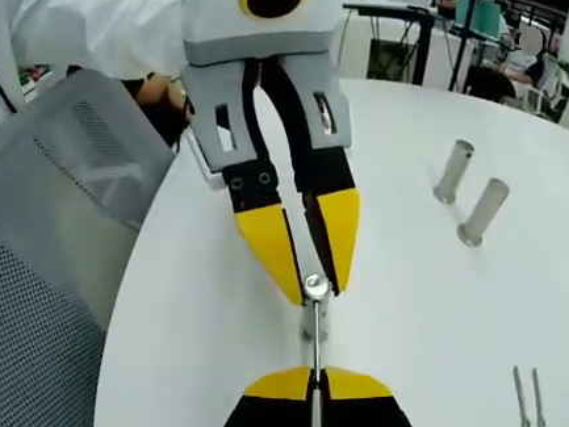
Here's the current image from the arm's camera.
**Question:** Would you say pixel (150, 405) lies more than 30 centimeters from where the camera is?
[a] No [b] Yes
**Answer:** [a] No

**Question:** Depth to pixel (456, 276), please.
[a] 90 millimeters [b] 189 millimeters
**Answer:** [b] 189 millimeters

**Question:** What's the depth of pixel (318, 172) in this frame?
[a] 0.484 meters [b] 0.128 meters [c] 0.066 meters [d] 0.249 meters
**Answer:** [b] 0.128 meters

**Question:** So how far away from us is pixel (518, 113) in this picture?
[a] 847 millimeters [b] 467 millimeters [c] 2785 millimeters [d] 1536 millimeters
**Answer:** [b] 467 millimeters

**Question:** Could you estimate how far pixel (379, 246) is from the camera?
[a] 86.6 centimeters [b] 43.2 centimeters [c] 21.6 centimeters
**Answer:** [c] 21.6 centimeters

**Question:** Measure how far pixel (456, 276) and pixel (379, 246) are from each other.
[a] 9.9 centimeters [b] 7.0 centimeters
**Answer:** [b] 7.0 centimeters

